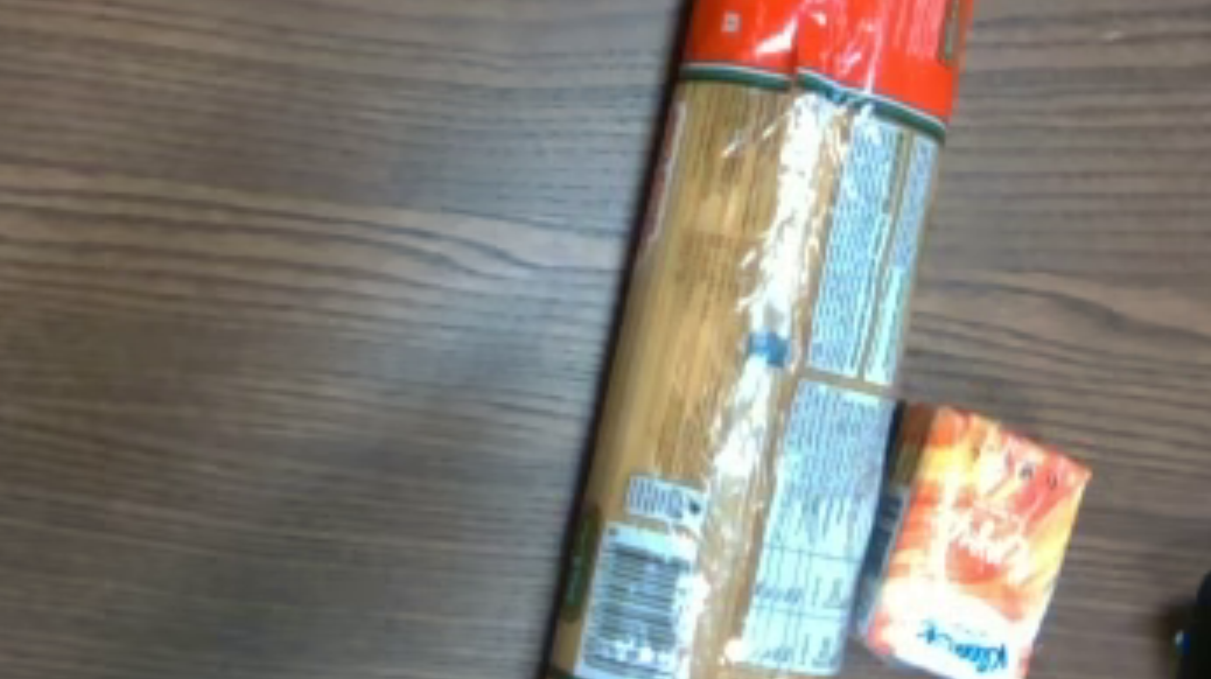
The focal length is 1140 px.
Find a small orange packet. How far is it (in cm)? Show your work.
Position in the image: (985, 491)
Endpoints: (924, 670), (1003, 424)
Size in pixels = √((1003 − 924)² + (670 − 424)²) = 258 px
True size ≈ 7.4 cm
Depth = focal length × true size / size in pixels = 1140 × 7.4 / 258 = 32.7 cm
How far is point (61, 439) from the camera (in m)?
0.330
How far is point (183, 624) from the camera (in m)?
0.330
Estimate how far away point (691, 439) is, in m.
0.320
